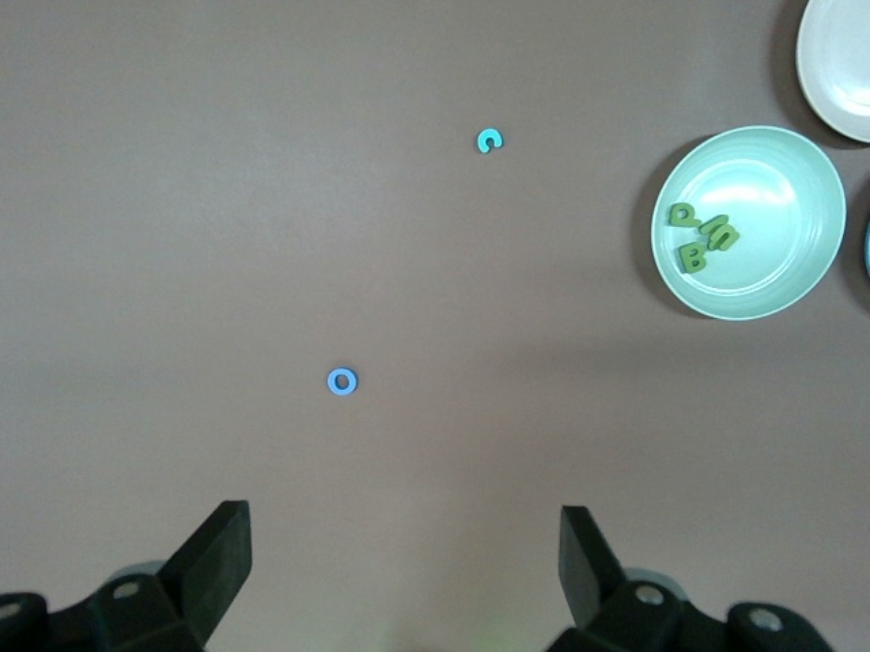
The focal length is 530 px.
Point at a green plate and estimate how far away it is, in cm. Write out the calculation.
Pixel: (759, 241)
Edge pixels: (684, 158), (811, 286)
Size in the image = √((811 − 684)² + (286 − 158)²) = 180 px
True size ≈ 19.4 cm
Distance = focal length × true size / size in the image = 530 × 19.4 / 180 = 57.1 cm
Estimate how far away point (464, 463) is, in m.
0.63
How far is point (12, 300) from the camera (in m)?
0.60
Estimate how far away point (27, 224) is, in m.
0.58
